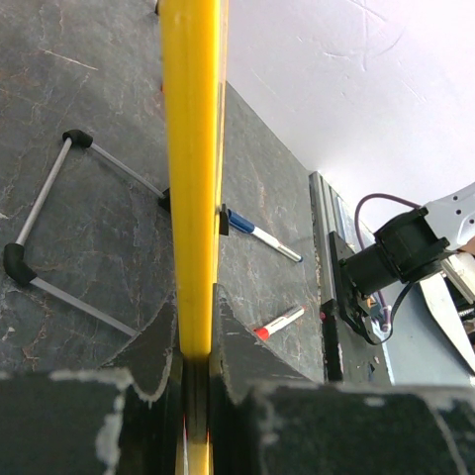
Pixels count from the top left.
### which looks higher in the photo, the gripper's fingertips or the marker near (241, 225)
In the photo, the marker near (241, 225) appears higher than the gripper's fingertips.

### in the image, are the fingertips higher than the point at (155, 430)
Yes.

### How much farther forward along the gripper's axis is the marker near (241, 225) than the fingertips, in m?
0.233 m from the fingertips.

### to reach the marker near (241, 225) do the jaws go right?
yes

